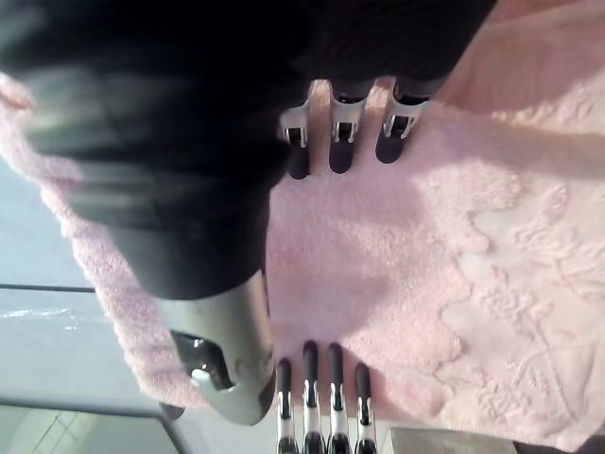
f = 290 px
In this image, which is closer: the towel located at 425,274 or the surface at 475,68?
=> The surface at 475,68.
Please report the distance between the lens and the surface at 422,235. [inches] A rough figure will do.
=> ~7 in.
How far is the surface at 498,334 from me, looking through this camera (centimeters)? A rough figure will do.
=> ~19 cm.
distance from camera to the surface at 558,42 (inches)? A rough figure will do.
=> ~6 in.
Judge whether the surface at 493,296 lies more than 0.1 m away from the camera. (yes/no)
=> Yes.
